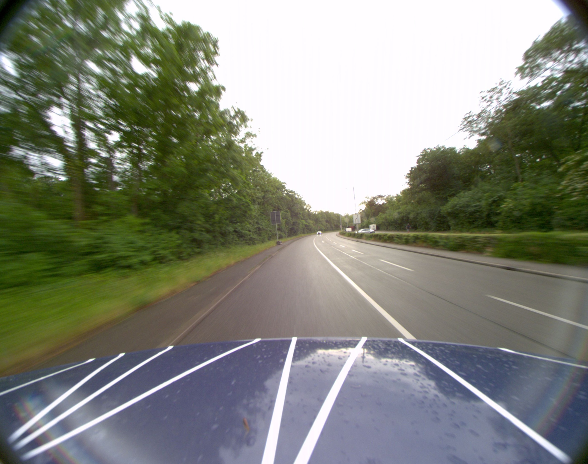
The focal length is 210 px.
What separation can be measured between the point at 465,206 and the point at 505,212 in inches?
240

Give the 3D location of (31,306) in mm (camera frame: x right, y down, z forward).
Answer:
(-5501, 1502, 4309)

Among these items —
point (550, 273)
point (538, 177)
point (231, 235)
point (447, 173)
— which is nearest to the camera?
point (550, 273)

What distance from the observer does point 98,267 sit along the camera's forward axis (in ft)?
22.1

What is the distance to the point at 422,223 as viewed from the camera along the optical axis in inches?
1830

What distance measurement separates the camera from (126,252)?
7404mm

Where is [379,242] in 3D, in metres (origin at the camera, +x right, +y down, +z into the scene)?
(9.37, 0.91, 22.81)

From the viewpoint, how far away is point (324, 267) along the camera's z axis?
962 cm

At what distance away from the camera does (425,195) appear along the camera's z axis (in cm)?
5093

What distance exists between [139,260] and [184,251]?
329 centimetres

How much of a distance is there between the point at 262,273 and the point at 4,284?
6479mm

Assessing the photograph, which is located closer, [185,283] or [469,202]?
[185,283]

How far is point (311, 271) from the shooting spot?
8756 mm

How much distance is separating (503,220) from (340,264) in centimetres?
2295

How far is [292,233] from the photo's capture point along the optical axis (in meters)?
56.3

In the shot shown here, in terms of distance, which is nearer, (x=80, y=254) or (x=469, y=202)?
(x=80, y=254)

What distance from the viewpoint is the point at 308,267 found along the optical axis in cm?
986

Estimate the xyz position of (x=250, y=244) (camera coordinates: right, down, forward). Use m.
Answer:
(-5.26, 1.22, 24.31)

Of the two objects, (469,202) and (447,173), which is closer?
(469,202)

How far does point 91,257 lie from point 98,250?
0.79 meters

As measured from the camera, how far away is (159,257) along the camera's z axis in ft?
28.5

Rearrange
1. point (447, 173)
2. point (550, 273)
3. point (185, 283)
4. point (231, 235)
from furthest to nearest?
point (447, 173)
point (231, 235)
point (550, 273)
point (185, 283)

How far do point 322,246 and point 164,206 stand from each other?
14545 mm
